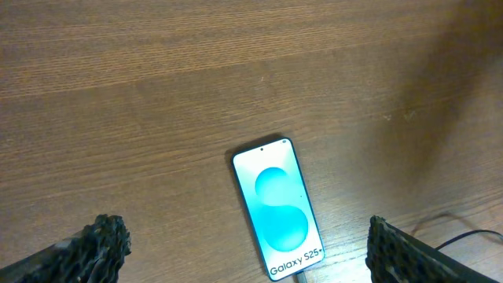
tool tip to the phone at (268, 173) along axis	18cm
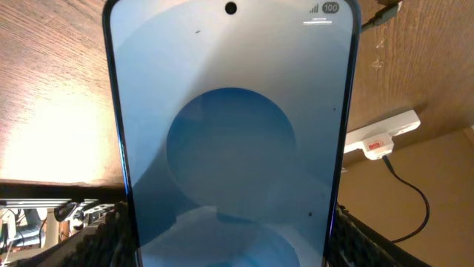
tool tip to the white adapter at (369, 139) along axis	32cm
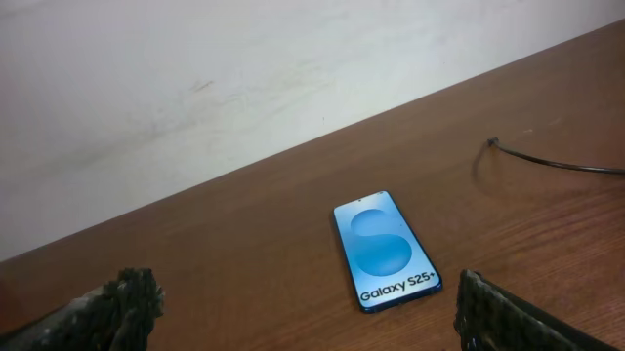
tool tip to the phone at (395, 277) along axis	15cm
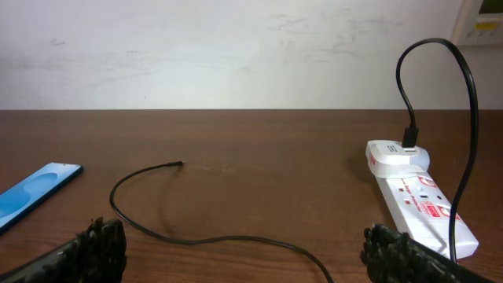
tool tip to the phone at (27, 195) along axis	24cm
